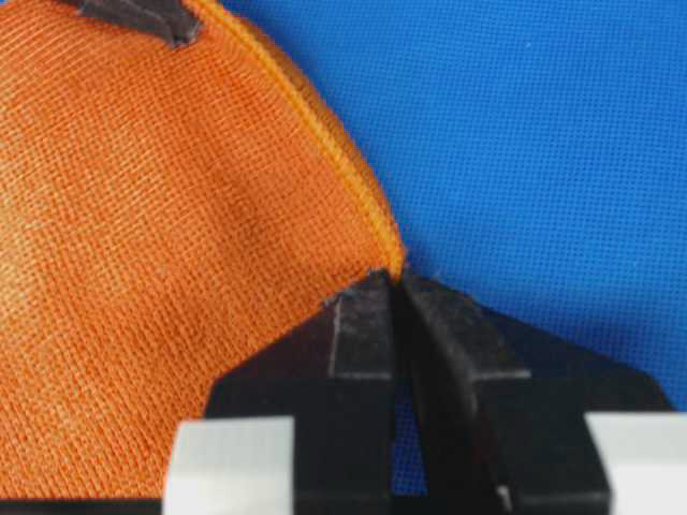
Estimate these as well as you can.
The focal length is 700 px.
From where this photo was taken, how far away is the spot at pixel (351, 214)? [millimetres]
Approximately 170 millimetres.

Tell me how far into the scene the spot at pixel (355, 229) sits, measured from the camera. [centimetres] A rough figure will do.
It's 17 centimetres away.

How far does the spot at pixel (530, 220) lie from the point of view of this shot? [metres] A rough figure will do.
It's about 0.15 metres away.

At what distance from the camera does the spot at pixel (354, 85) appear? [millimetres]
Estimated at 161 millimetres.

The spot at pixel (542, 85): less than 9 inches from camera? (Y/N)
Y.

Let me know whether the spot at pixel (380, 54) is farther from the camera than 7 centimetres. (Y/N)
Y.

